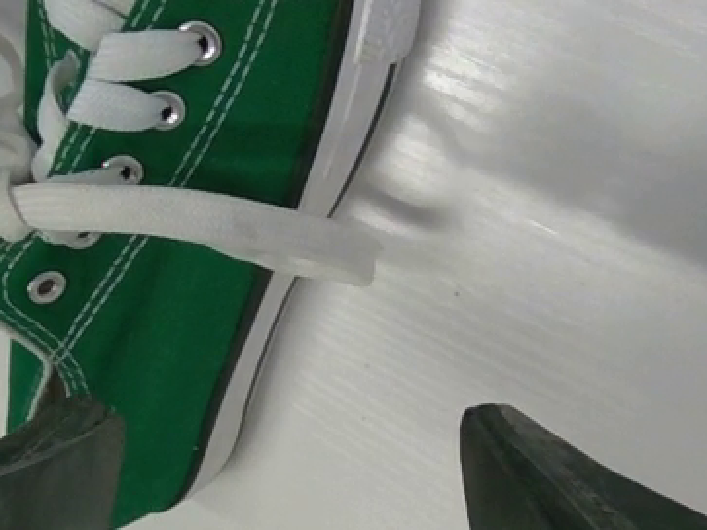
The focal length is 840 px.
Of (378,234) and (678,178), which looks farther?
(378,234)

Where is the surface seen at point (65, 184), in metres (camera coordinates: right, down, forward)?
(-0.065, -0.018, 0.187)

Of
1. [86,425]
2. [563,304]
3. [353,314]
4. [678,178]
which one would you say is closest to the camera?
[86,425]

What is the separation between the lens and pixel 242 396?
26.0 cm

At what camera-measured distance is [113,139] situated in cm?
18.9

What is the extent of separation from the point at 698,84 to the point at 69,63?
0.14m

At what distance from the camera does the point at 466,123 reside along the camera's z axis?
0.20m

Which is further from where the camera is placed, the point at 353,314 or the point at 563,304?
the point at 353,314

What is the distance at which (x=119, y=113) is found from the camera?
0.18 m

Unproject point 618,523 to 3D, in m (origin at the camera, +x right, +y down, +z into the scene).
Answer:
(0.028, 0.027, 0.088)

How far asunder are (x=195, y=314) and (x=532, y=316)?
8.9cm

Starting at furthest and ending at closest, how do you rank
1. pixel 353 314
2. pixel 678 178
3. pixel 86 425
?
pixel 353 314
pixel 678 178
pixel 86 425

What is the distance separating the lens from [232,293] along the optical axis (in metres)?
0.23

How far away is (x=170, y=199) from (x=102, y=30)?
1.56 inches

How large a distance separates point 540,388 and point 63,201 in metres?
0.13

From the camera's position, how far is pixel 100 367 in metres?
0.23

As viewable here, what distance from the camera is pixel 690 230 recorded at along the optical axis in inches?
7.47

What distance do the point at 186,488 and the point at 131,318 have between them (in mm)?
75

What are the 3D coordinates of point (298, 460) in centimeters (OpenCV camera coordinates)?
(-1.8, 6.5, 27.4)

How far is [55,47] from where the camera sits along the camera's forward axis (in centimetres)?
19.3

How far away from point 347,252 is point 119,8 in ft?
0.24

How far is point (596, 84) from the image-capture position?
0.19m

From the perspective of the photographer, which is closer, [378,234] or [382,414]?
[378,234]
